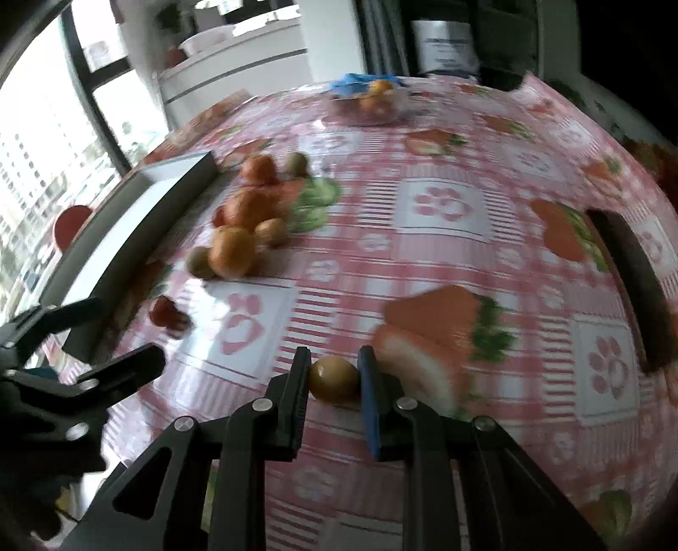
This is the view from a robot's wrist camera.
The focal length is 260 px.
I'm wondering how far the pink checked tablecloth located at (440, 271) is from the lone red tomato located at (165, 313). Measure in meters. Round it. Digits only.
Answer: 0.19
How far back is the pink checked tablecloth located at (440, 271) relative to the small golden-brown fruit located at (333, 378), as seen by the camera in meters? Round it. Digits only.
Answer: 0.06
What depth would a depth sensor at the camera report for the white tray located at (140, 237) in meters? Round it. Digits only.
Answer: 0.21
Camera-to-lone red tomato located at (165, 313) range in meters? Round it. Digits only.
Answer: 0.16
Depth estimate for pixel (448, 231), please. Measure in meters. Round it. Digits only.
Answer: 0.17
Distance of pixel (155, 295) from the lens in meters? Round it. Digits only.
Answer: 0.19
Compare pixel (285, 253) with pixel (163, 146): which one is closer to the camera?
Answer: pixel (285, 253)
